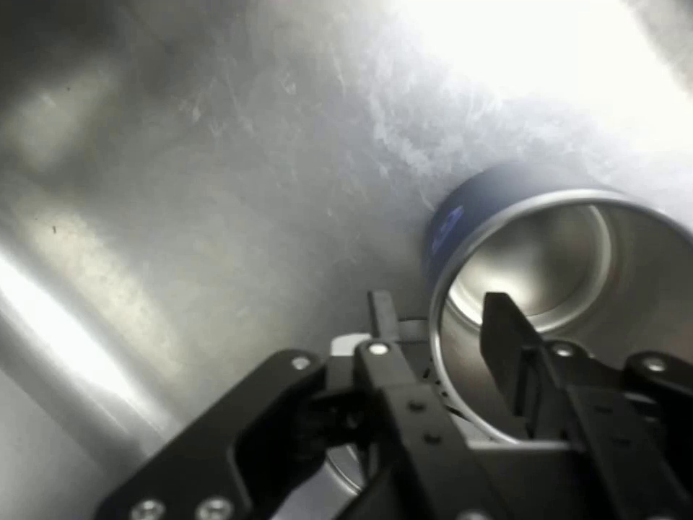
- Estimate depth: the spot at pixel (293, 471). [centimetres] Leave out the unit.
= 11.7
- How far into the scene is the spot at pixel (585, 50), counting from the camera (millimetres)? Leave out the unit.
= 211
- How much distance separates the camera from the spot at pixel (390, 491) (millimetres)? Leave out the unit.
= 85
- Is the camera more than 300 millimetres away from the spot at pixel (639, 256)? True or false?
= false
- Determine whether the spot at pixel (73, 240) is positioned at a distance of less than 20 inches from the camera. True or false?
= true
